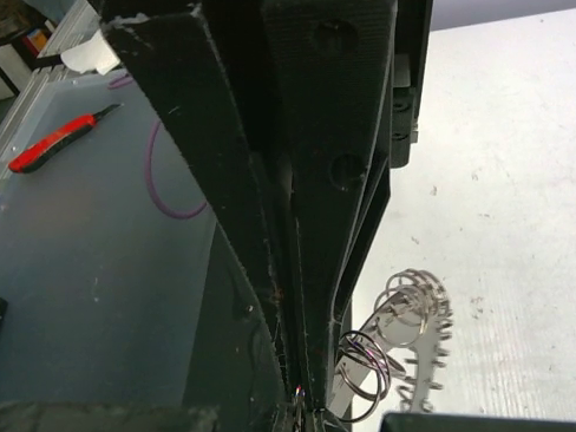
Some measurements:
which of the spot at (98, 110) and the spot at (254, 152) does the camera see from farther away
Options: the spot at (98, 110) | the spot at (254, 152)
the spot at (98, 110)
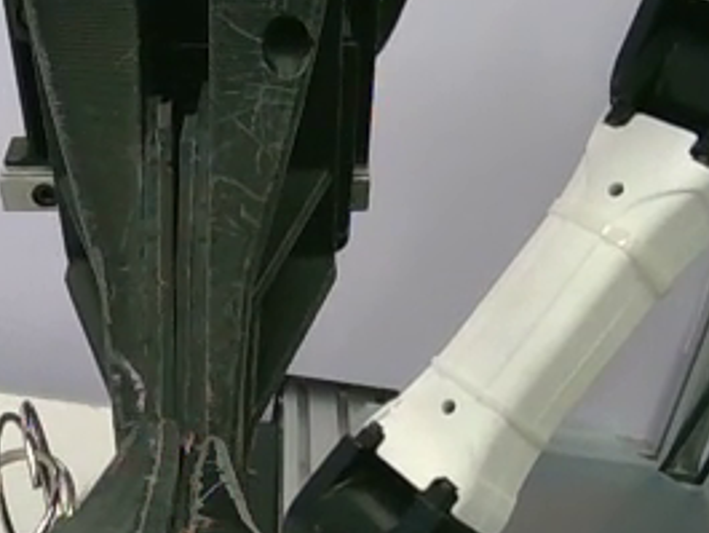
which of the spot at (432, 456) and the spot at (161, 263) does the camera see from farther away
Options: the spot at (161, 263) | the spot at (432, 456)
the spot at (432, 456)
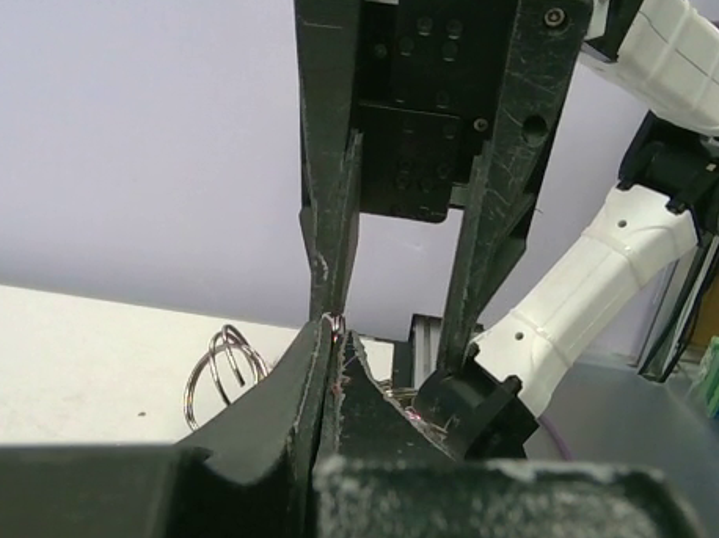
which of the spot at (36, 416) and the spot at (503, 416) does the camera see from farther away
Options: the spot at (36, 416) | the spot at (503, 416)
the spot at (36, 416)
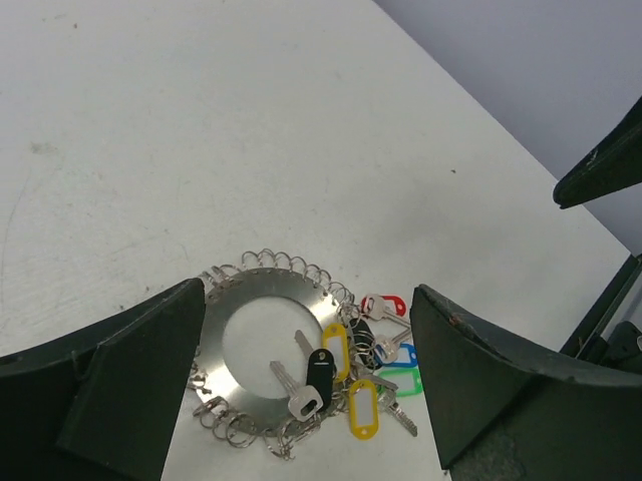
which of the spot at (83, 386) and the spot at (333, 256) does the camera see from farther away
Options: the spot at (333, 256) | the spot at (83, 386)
the spot at (333, 256)
